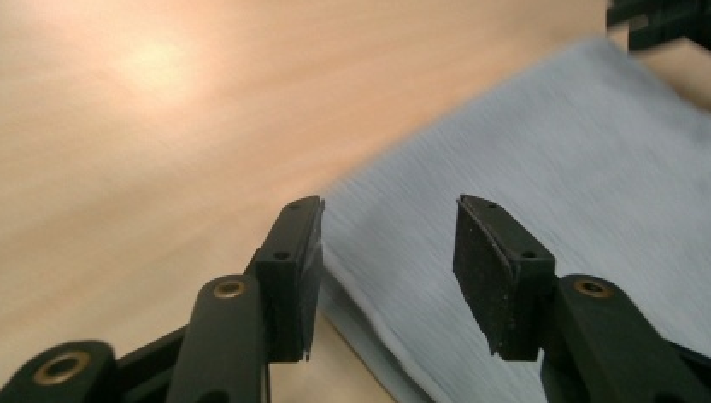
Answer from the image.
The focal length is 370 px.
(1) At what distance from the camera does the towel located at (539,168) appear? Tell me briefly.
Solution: About 9 in from the camera.
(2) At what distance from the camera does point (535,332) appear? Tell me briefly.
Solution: Roughly 3 in from the viewpoint.
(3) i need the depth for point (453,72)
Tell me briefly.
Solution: Around 11 in.
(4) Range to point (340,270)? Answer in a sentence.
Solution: Its depth is about 6 in.
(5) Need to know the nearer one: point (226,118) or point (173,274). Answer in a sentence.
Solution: Point (173,274) is nearer the lens.
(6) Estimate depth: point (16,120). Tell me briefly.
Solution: 6 in.
